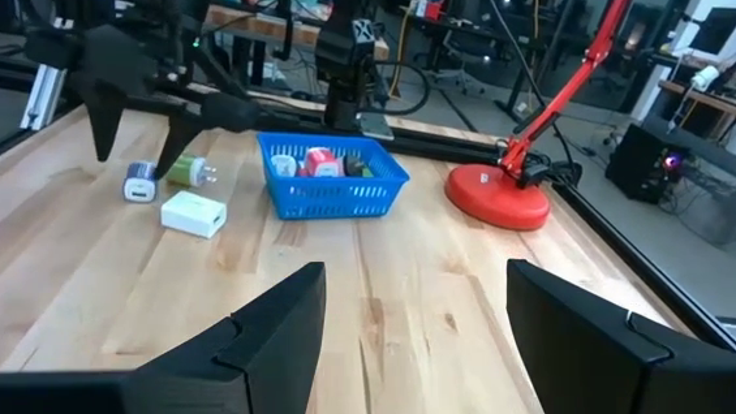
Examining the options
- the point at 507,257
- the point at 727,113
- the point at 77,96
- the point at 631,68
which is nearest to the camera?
the point at 507,257

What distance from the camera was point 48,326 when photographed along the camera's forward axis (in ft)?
0.94

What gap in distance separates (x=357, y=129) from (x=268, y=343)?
2.012ft

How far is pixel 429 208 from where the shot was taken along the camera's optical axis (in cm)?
54.5

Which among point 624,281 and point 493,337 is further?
point 624,281

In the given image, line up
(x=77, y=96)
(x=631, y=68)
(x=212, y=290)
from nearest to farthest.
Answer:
1. (x=212, y=290)
2. (x=77, y=96)
3. (x=631, y=68)

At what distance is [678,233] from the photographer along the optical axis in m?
2.71

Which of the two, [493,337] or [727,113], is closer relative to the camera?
[493,337]

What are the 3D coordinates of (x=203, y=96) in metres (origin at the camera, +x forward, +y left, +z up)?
(0.397, 0.151, 0.101)

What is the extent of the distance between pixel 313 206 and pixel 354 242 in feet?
0.19

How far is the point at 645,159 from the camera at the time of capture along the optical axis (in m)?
3.04

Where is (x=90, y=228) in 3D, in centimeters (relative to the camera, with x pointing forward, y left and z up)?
(37.9, 24.3, -1.9)

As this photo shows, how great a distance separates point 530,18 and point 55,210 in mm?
4856

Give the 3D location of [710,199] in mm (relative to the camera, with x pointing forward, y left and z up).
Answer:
(2910, -2444, 51)

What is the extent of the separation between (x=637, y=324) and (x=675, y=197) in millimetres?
3796

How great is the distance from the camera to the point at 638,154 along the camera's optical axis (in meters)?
3.10

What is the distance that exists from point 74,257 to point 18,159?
184 mm

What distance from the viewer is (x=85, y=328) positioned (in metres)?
0.29

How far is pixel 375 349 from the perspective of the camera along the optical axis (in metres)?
0.33

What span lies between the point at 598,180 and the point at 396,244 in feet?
11.09

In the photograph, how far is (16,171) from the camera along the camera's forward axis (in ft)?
1.41

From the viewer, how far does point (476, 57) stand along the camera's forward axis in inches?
181.28

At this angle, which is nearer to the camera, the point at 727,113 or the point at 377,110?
the point at 377,110
